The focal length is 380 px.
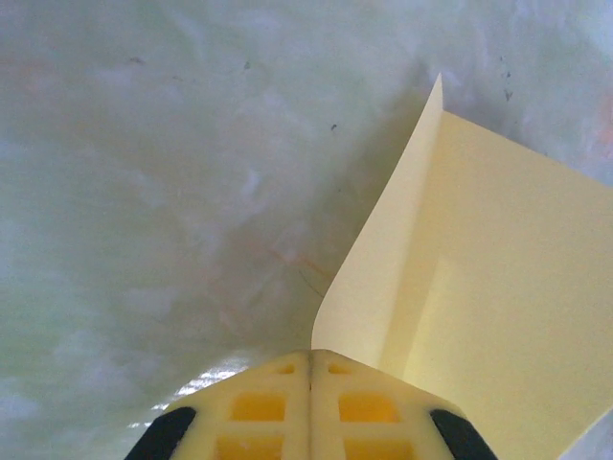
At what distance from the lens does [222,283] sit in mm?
96

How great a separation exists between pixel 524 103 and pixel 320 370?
5.20 inches

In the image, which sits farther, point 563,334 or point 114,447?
point 563,334

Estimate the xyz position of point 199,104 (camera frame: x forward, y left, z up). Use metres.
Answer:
(0.086, 0.025, 0.029)

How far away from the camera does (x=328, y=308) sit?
0.375 ft

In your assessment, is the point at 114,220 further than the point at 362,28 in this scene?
No

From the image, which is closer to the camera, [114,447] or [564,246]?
[114,447]

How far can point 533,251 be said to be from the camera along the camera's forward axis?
0.391 ft

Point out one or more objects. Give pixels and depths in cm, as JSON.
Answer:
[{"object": "paper plane", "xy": [479, 288], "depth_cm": 12.3}]

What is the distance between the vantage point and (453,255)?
0.412 feet

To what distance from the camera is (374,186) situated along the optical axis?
11.5 cm

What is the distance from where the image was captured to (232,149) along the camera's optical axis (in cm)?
9.2

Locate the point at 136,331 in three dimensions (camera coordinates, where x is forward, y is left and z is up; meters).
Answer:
(0.088, 0.040, -0.024)

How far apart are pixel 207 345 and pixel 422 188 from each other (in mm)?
84

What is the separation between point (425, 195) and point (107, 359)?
104 millimetres

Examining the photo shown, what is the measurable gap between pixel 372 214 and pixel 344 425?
0.227 ft

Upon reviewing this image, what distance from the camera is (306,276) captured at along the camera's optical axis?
0.11 m

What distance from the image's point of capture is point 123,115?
79mm
